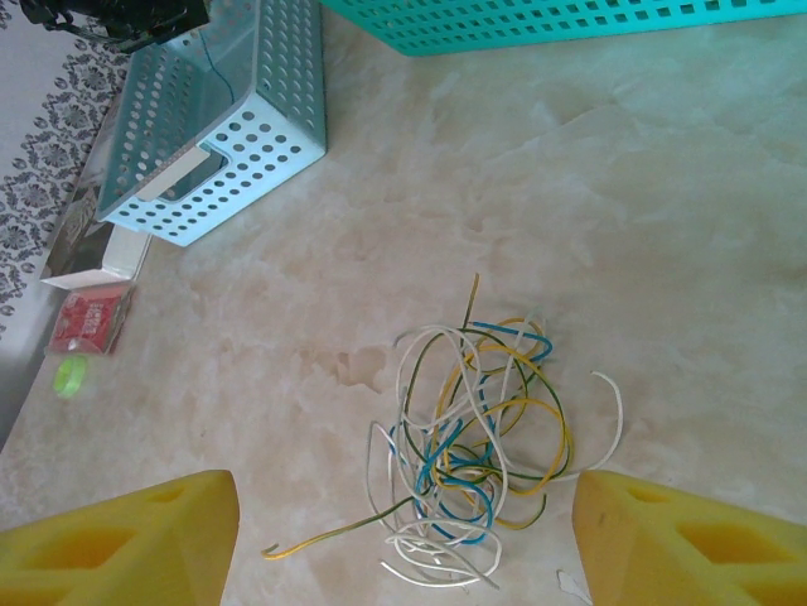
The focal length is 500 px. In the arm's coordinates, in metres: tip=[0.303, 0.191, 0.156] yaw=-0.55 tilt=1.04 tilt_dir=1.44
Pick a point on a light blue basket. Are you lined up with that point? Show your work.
Light blue basket: at (208, 139)
Spot straight below the gripper: (613, 523)
Gap right in the image ≈ -0.211 m
Gap up in the image ≈ 0.259 m
Image right, in the arm's axes = (cos(yaw), sin(yaw)) = (cos(-0.55), sin(-0.55)) = (0.853, -0.523)
Image up, in the arm's axes = (-sin(yaw), cos(yaw)) = (0.523, 0.853)
Move = gap right · image right + gap up · image up = -0.211 · (0.853, -0.523) + 0.259 · (0.523, 0.853) = (-0.045, 0.331) m
Target = tip + move = (0.303, 0.191) + (-0.045, 0.331) = (0.258, 0.522) m
Length of the move = √((-0.045)² + 0.331²) = 0.334 m
Lined up (within 0.02 m)? 0.334 ≥ 0.02, so no
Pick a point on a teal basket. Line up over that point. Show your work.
Teal basket: at (416, 25)
Spot straight below the gripper: (613, 523)
Gap right in the image ≈ -0.054 m
Gap up in the image ≈ 0.297 m
Image right, in the arm's axes = (cos(yaw), sin(yaw)) = (cos(-0.55), sin(-0.55)) = (0.853, -0.523)
Image up, in the arm's axes = (-sin(yaw), cos(yaw)) = (0.523, 0.853)
Move = gap right · image right + gap up · image up = -0.054 · (0.853, -0.523) + 0.297 · (0.523, 0.853) = (0.109, 0.282) m
Target = tip + move = (0.303, 0.191) + (0.109, 0.282) = (0.412, 0.473) m
Length of the move = √(0.109² + 0.282²) = 0.302 m
Already lined up (within 0.02 m)? 0.302 ≥ 0.02, so no
